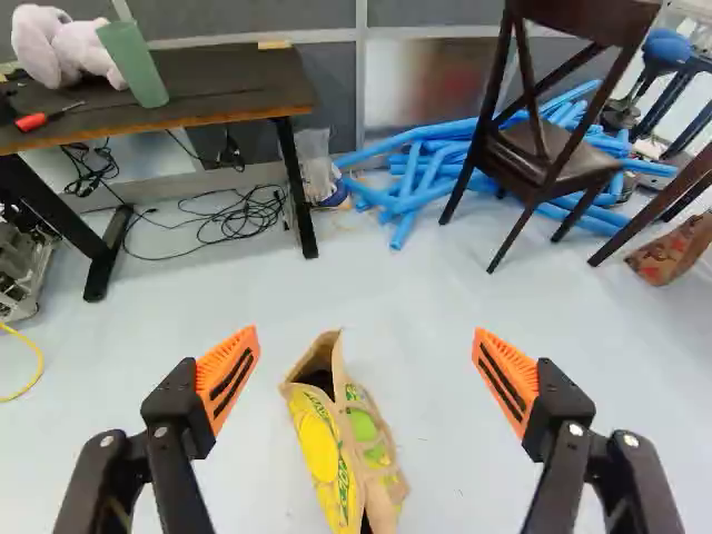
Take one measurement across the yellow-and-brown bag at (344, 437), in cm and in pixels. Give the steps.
Real span ~ 24.8 cm
Endpoints: (302, 452), (386, 423)
Span in pixels = sqrt((386 - 302)**2 + (452 - 423)**2) = 89 px
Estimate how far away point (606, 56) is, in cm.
149.6
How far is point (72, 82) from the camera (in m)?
0.744
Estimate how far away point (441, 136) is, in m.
1.515
